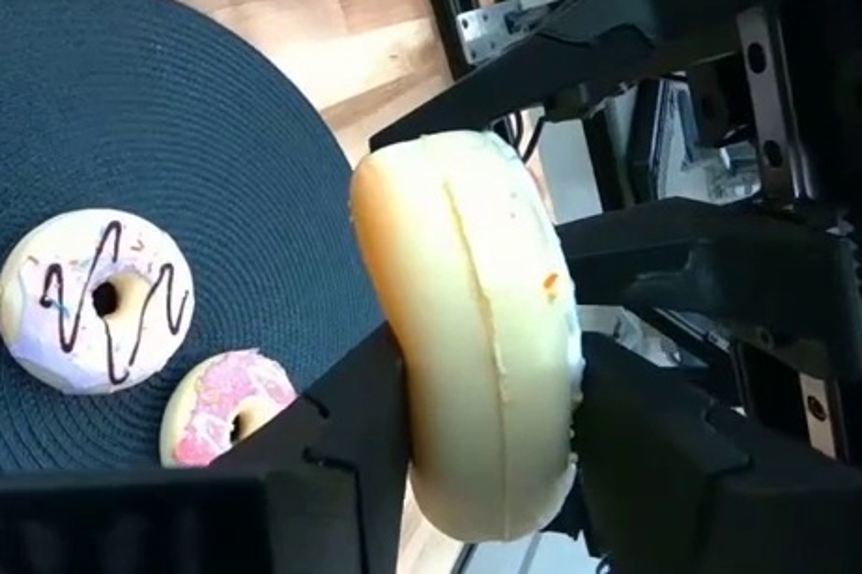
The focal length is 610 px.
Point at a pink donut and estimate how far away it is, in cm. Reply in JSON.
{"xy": [236, 387], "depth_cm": 31.7}
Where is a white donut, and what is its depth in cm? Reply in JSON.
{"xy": [464, 262], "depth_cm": 8.8}
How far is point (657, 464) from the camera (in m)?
0.07
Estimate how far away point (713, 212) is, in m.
0.13
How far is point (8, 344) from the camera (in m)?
0.24
